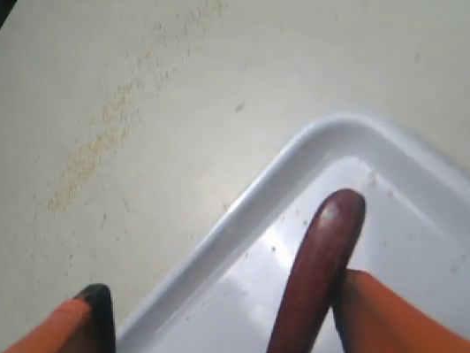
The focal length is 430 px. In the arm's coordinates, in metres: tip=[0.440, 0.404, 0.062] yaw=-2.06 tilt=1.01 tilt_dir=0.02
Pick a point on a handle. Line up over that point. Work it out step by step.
Handle: pixel (332, 234)
Where the gripper would land: (339, 350)
Gap right in the image ≈ 0.036 m
Gap up in the image ≈ 0.013 m
Image right, in the arm's axes = (cos(yaw), sin(yaw)) = (cos(-2.06), sin(-2.06)) = (-0.470, -0.883)
Image up, in the arm's axes = (-sin(yaw), cos(yaw)) = (0.883, -0.470)
Move = gap right * image right + gap up * image up = 0.036 * (-0.470, -0.883) + 0.013 * (0.883, -0.470) = (-0.005, -0.038) m
Goal = tip + move = (0.440, 0.404) + (-0.005, -0.038) = (0.435, 0.366) m
Distance to move = sqrt((-0.005)^2 + (-0.038)^2) = 0.038 m
Lined up to begin with (within 0.02 m)? 0.038 >= 0.02, so no
